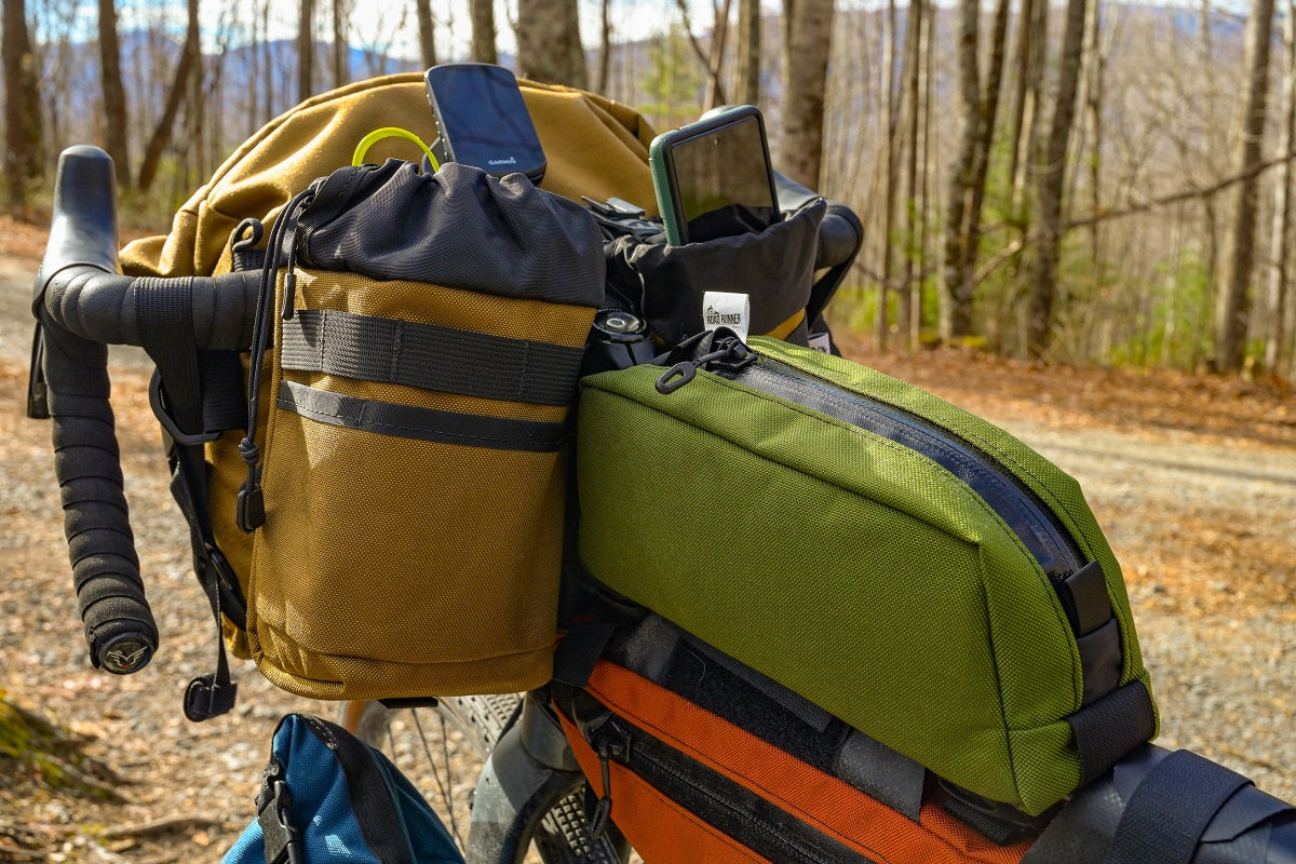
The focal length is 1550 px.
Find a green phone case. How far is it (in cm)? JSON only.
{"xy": [663, 192], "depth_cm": 68.7}
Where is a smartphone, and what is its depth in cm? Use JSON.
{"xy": [714, 176], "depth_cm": 71.1}
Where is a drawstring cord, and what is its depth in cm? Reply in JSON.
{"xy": [258, 350], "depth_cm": 63.8}
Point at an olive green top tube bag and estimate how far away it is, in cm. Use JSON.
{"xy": [868, 558], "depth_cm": 55.0}
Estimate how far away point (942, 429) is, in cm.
57.7
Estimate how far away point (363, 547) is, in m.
0.611
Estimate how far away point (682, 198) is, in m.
0.694
